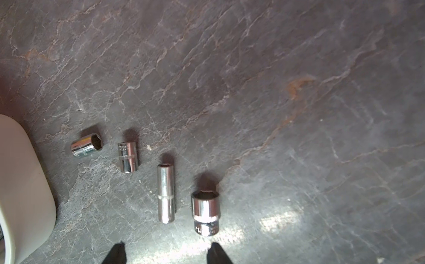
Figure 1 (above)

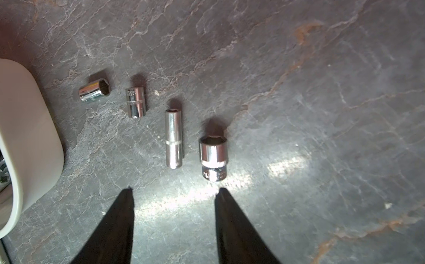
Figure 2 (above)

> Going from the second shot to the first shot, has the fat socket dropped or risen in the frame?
dropped
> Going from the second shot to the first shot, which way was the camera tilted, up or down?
up
